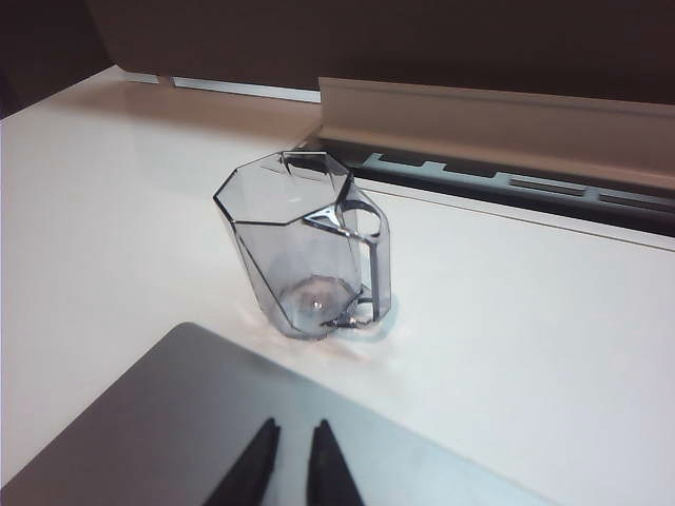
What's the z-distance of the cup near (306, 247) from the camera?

approximately 25.8 cm

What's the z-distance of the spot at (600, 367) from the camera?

approximately 27.2 cm

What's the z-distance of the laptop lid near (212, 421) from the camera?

approximately 25.6 cm

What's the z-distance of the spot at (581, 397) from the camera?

approximately 25.9 cm

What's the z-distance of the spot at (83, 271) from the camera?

approximately 41.2 cm

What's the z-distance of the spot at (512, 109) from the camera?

approximately 43.7 cm

